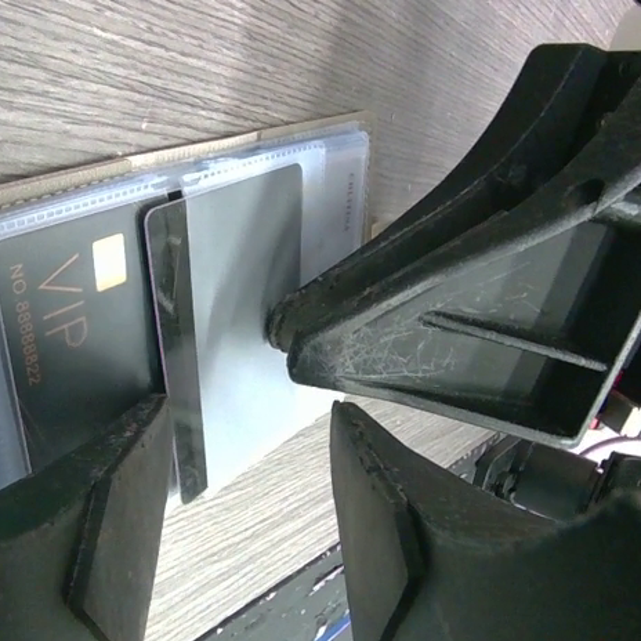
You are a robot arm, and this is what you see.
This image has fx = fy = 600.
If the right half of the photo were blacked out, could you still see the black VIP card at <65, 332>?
yes
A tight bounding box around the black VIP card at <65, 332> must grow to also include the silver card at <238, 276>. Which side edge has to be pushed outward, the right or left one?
right
